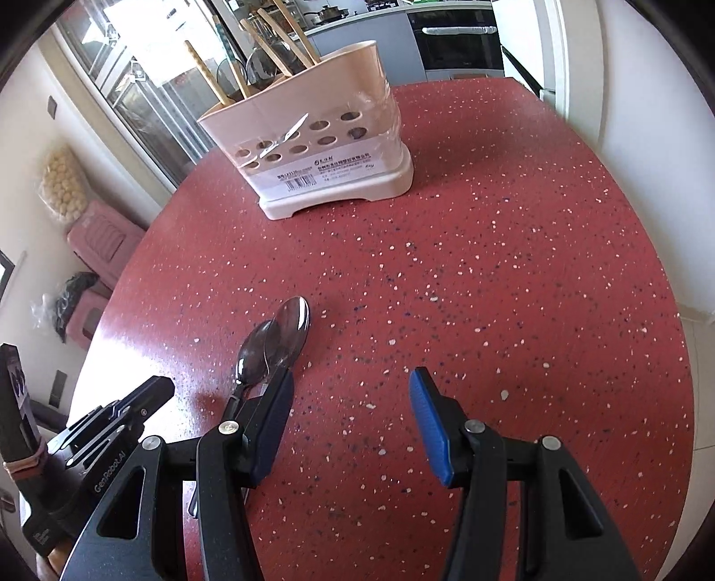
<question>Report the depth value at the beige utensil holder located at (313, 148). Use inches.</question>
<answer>7.4 inches</answer>
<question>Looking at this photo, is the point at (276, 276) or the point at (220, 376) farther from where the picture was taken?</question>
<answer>the point at (276, 276)</answer>
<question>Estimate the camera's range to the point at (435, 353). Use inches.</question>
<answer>5.8 inches</answer>
